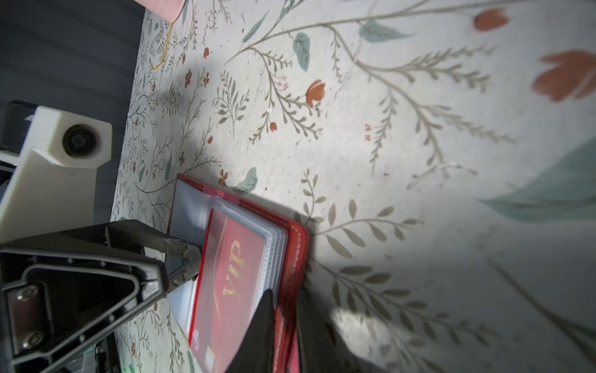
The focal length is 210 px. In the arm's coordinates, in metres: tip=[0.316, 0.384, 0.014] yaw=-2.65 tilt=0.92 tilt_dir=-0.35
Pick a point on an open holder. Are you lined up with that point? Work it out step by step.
Open holder: at (295, 252)
Where the gripper would land if lowered vertically: (290, 302)
Error right in the picture: about 0.007 m
Error up in the picture: about 0.021 m
Picture right, in the arm's axes = (cos(yaw), sin(yaw)) = (cos(-2.65), sin(-2.65)) = (-0.882, -0.472)
Picture up, in the arm's axes = (-sin(yaw), cos(yaw)) = (0.472, -0.882)
Move = error right * picture right + error up * picture up = 0.007 * (-0.882, -0.472) + 0.021 * (0.472, -0.882) = (0.004, -0.022) m
Target = tip + move = (0.316, 0.384) + (0.004, -0.022) = (0.320, 0.362) m
Length of the move = sqrt(0.004^2 + (-0.022)^2) = 0.022 m
Lined up (within 0.02 m)? 0.022 >= 0.02, so no
